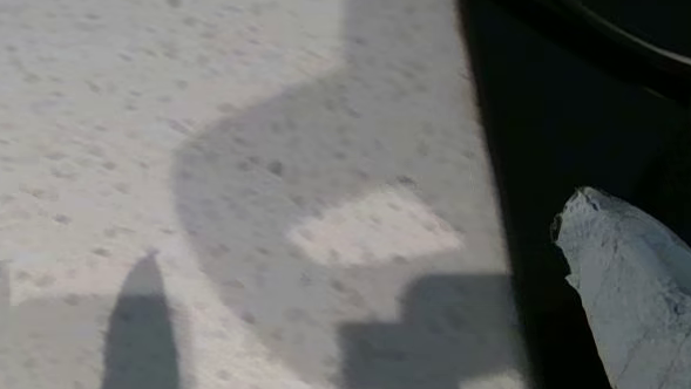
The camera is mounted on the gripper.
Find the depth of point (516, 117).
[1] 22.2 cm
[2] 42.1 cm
1

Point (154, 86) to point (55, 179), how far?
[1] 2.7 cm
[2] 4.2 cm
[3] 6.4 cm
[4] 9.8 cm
2

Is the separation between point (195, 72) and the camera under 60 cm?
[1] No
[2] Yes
2

